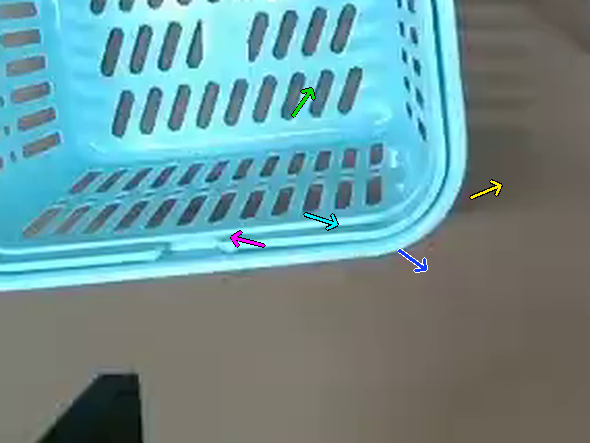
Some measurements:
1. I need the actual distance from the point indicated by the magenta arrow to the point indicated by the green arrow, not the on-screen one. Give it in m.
0.180 meters
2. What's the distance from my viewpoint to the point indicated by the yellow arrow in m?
0.616 meters
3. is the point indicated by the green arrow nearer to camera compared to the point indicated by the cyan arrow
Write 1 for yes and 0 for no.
0
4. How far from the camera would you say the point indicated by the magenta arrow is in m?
0.476 meters
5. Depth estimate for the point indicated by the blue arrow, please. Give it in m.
0.644 meters
